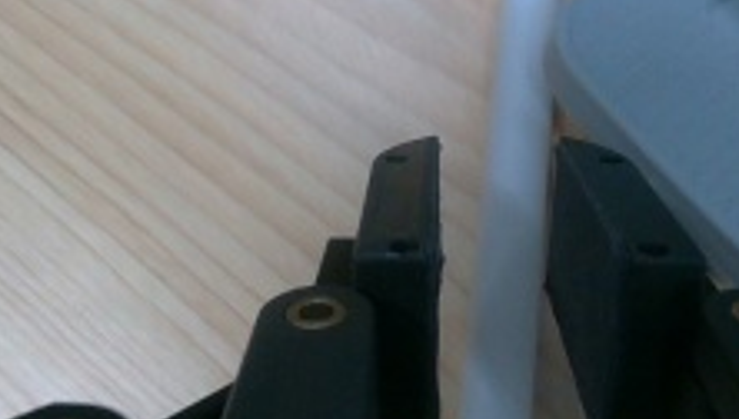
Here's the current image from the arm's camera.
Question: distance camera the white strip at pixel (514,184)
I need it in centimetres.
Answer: The camera is 12 centimetres from the white strip at pixel (514,184).

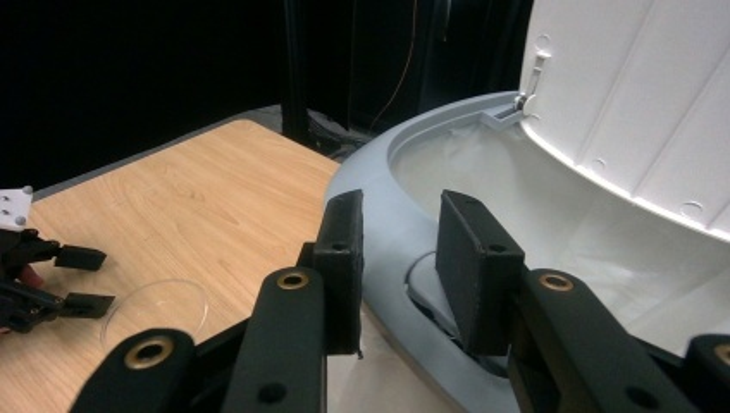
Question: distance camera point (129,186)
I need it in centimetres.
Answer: The camera is 53 centimetres from point (129,186).

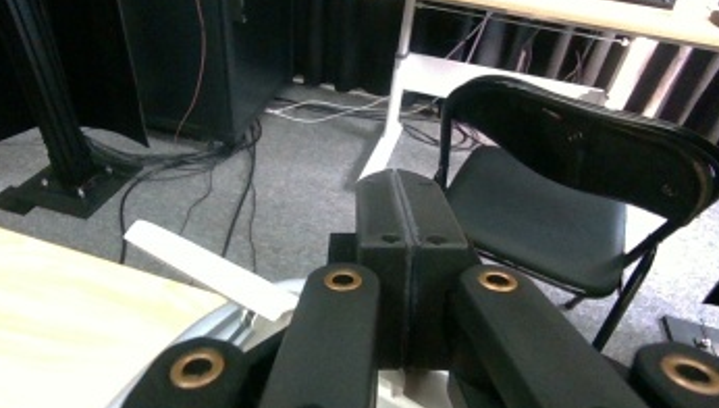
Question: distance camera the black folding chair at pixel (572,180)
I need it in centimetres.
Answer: The camera is 72 centimetres from the black folding chair at pixel (572,180).

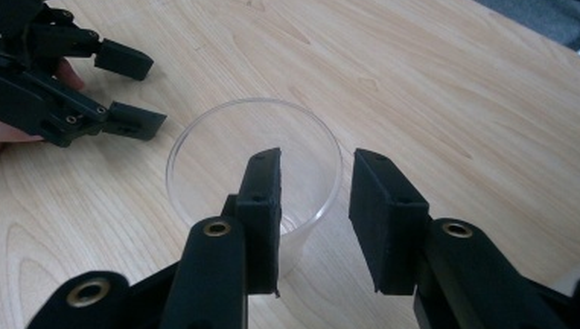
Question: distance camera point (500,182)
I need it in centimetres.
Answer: The camera is 24 centimetres from point (500,182).

